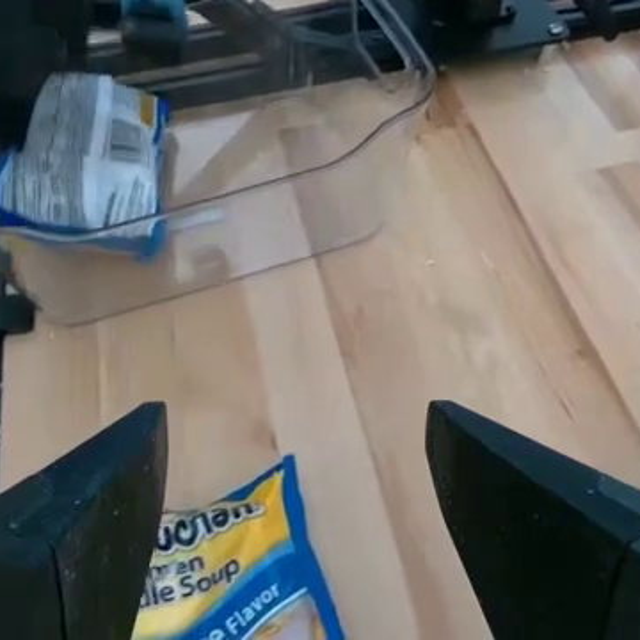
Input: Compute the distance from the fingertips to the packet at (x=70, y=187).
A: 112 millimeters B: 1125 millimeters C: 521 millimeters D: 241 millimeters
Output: D
